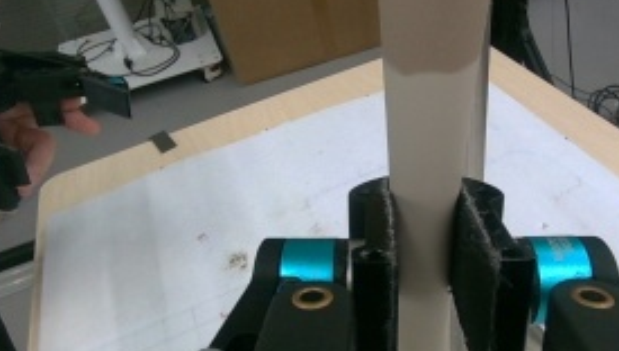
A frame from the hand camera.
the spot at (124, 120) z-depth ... 202 cm
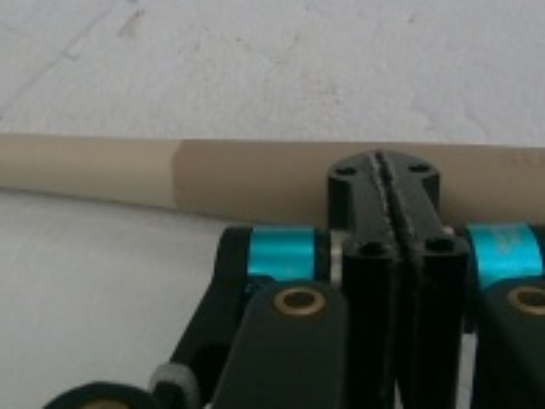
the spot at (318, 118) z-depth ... 14 cm
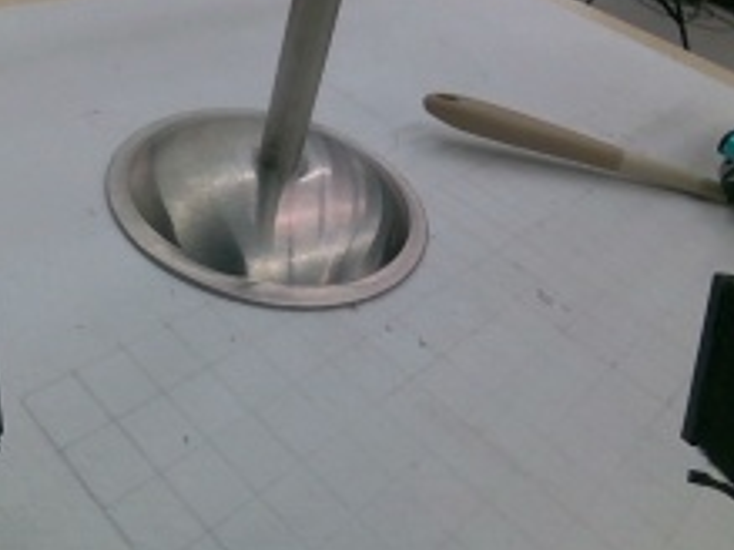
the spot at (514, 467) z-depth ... 26 cm
